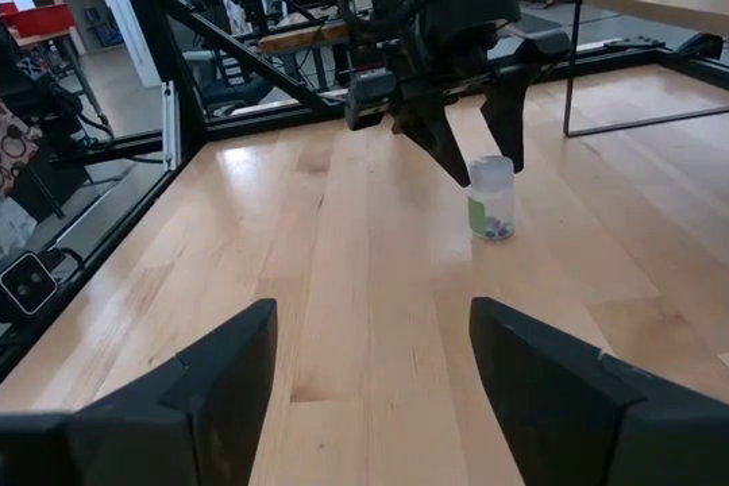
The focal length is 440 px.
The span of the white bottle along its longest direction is 0.068 meters.
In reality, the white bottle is 0.034 meters wide.
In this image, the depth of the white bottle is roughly 0.328 meters.
